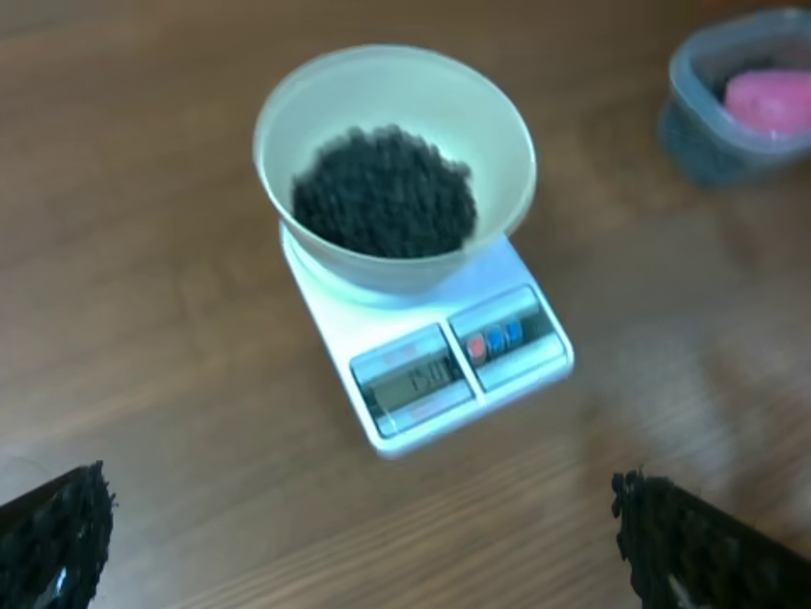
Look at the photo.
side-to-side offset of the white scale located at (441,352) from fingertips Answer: About 4.2 cm to the right, I think.
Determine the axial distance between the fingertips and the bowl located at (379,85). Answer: Close to 33.8 cm.
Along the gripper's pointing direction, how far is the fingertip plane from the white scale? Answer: About 24.0 cm.
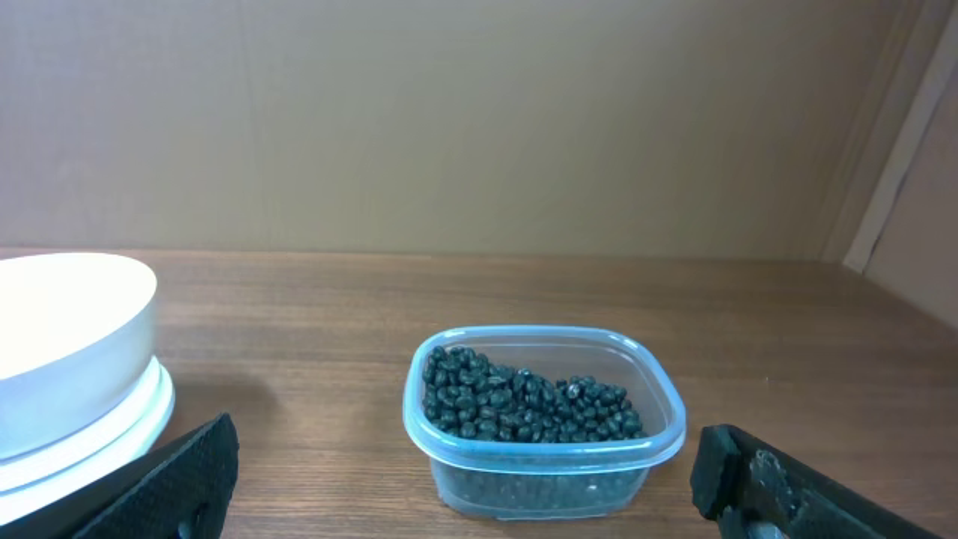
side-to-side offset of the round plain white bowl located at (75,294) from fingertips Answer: About 29.7 cm to the left, I think.
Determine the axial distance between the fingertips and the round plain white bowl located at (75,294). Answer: Close to 24.2 cm.
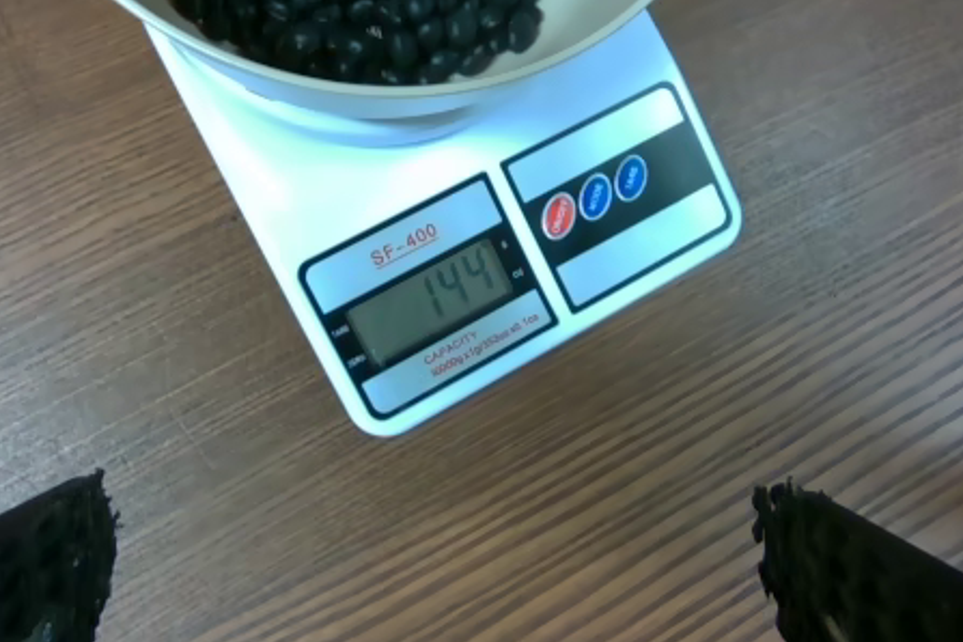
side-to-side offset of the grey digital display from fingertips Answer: About 0.2 cm to the right, I think.
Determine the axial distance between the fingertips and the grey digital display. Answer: Close to 13.0 cm.
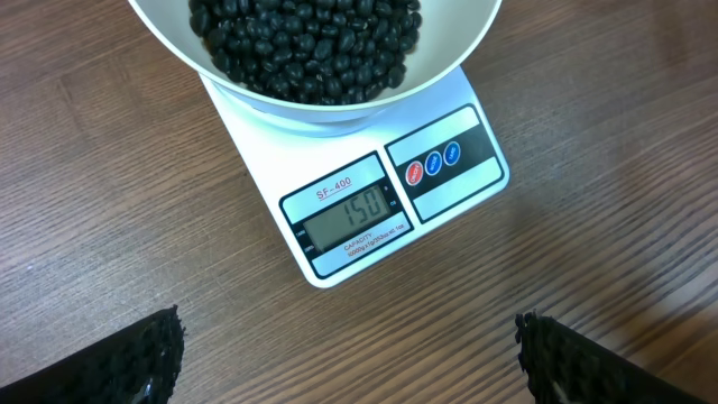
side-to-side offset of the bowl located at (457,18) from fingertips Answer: About 5.0 cm to the right, I think.
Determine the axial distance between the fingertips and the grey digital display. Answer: Close to 12.9 cm.
